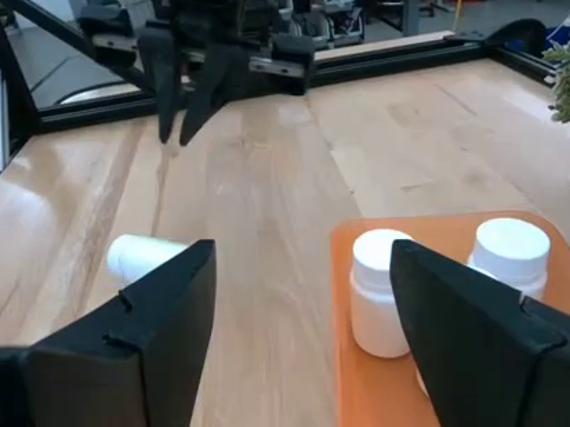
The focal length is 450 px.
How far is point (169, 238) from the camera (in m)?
0.403
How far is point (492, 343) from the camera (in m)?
0.067
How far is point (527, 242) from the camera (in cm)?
23.4
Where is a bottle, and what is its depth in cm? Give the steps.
Location: (377, 330)
Edges: (379, 355), (380, 230)
Apparent size = √((380 - 379)² + (355 - 230)²) = 125 px
Actual size ≈ 7.5 cm
Distance from the camera = focal length × actual size / apparent size = 450 × 7.5 / 125 = 27.0 cm
